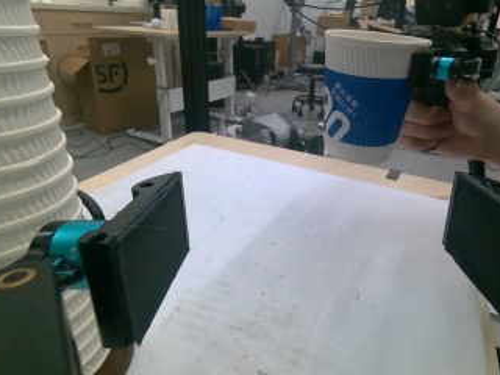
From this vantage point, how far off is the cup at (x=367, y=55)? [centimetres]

around 22.2 centimetres

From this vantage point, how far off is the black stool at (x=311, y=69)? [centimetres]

around 307.9 centimetres

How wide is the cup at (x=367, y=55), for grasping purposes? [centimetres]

around 6.1 centimetres

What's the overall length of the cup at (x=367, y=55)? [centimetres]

around 10.1 centimetres

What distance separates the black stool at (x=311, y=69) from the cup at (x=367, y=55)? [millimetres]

around 3027 millimetres

